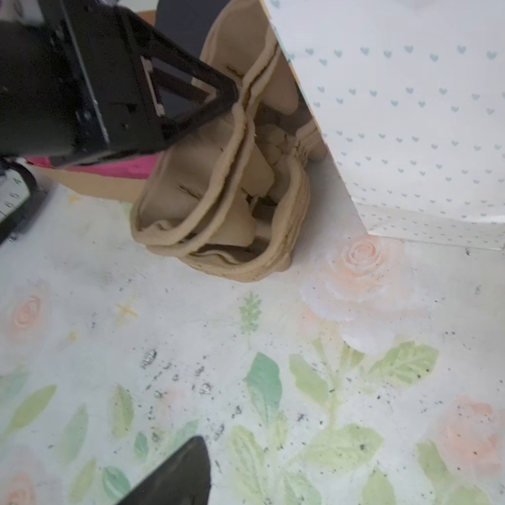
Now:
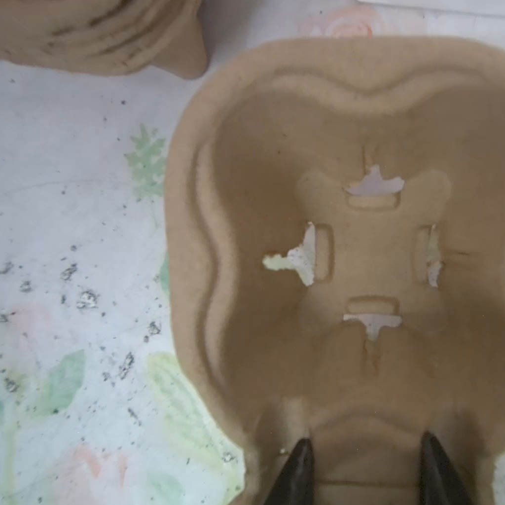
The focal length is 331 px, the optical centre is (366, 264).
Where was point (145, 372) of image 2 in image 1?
[228, 437]
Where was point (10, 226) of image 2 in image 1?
[175, 341]
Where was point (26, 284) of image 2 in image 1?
[176, 376]
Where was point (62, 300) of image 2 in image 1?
[192, 387]
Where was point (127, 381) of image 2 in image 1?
[218, 442]
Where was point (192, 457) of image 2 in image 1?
[247, 499]
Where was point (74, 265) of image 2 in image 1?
[202, 367]
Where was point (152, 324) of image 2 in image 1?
[237, 407]
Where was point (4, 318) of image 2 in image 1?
[160, 395]
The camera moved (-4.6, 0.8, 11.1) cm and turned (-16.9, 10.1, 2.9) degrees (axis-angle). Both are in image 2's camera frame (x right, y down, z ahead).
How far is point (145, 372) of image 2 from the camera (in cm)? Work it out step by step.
In image 1: (228, 437)
Lens distortion: small, but non-square pixels can throw off triangulation
Estimated depth ≈ 15.9 cm
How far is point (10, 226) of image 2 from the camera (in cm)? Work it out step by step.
In image 1: (175, 341)
Lens distortion: small, but non-square pixels can throw off triangulation
Estimated depth ≈ 16.7 cm
